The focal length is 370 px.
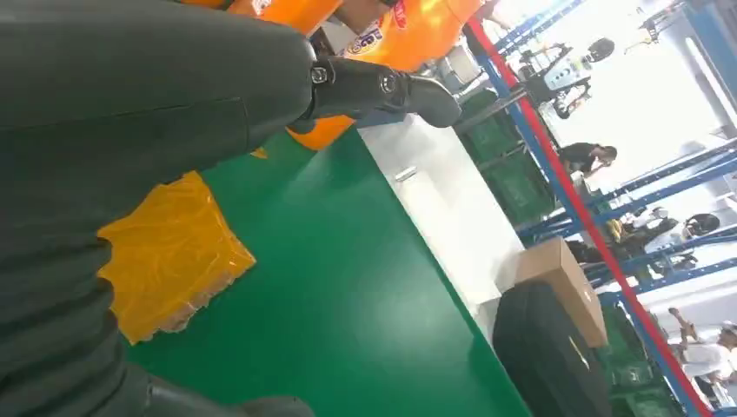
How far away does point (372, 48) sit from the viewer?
40.6 centimetres

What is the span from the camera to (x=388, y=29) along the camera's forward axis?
1.306 feet

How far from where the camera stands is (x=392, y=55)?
0.40 metres

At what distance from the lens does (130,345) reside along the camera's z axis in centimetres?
25.1

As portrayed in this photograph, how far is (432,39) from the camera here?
396 millimetres

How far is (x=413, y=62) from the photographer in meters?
0.41

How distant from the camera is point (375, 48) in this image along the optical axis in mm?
404

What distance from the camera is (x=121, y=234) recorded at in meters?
0.27

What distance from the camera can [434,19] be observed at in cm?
38.3
